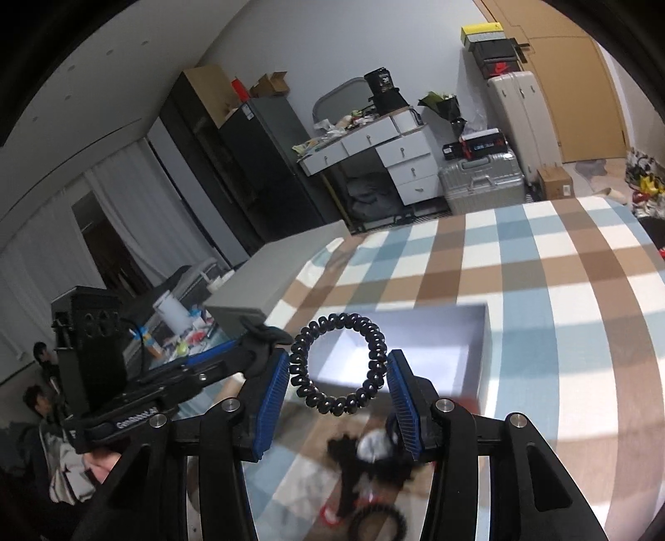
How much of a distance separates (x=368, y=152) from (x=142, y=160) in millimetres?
2994

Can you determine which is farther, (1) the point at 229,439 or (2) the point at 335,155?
(2) the point at 335,155

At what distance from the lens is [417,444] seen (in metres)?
0.066

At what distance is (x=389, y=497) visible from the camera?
16.2 cm

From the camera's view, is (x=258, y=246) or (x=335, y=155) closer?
(x=335, y=155)

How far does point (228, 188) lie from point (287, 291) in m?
2.365

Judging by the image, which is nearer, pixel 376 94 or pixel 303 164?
pixel 376 94

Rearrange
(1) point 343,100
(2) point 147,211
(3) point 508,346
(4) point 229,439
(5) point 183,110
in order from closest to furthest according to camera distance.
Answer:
(4) point 229,439
(3) point 508,346
(1) point 343,100
(5) point 183,110
(2) point 147,211

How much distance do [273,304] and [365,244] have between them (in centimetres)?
25.0

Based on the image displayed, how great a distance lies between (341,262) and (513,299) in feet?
1.283

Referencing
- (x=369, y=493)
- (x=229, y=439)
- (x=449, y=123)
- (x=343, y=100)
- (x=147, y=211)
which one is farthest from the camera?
(x=147, y=211)

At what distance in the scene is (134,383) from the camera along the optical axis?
0.532 feet

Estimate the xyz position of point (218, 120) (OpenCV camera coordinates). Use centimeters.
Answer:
(-113.6, -157.6, 183.3)

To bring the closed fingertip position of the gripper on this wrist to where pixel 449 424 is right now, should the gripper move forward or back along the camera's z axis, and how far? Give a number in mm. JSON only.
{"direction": "back", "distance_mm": 62}

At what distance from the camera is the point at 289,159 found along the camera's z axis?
183.9cm

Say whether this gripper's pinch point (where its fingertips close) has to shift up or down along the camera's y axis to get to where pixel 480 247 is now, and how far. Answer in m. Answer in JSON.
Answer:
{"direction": "up", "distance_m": 0.104}

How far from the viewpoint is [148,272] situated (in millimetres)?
2594

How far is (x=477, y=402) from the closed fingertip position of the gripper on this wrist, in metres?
0.108

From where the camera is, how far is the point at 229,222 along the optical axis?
106.93 inches

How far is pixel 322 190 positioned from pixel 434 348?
6.614 ft

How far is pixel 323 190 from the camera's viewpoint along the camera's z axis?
6.760 feet

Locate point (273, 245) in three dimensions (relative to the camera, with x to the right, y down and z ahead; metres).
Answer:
(-0.233, -0.154, 0.882)

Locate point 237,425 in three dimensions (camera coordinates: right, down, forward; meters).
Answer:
(-0.033, 0.044, 0.069)

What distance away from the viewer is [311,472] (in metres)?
0.217

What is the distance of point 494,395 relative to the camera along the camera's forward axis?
19.2 cm

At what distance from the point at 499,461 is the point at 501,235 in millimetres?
412

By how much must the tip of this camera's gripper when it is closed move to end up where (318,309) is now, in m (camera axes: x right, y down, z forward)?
(-0.041, 0.002, 0.352)
